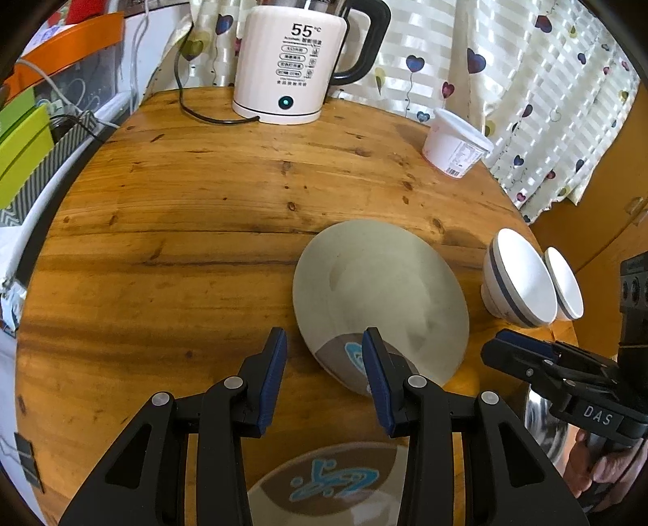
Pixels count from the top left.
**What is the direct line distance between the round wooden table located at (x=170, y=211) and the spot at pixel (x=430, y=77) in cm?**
roughly 61.4 cm

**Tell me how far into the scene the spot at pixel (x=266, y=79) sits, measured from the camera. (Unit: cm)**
Somewhere near 24.7 cm.

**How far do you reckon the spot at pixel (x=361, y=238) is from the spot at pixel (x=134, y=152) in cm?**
29.1 cm

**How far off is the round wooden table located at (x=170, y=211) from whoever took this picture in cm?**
The camera is 18.8 cm from the round wooden table located at (x=170, y=211).

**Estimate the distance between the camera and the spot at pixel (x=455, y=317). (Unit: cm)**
It's roughly 18.7 cm from the lens.

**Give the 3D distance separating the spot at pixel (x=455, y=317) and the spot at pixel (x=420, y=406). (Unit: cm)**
Close to 14.7 cm.

